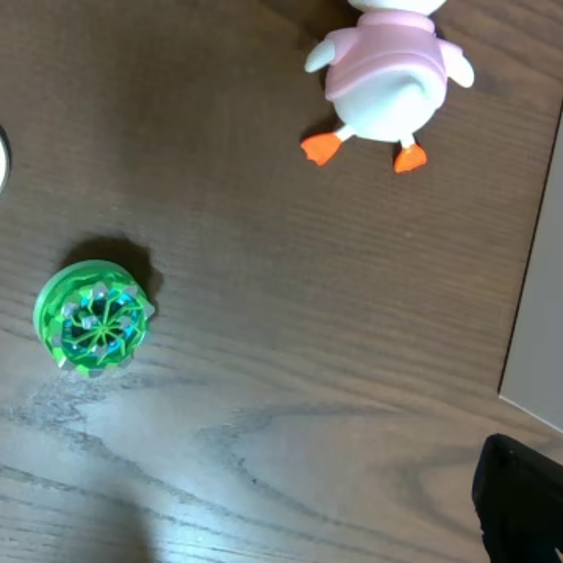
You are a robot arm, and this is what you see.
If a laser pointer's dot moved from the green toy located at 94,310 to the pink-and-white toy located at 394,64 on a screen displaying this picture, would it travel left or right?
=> right
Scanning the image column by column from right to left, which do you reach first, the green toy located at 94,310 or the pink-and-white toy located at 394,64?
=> the pink-and-white toy
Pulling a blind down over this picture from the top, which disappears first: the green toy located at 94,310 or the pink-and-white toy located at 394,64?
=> the pink-and-white toy
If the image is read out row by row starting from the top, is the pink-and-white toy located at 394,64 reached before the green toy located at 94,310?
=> yes
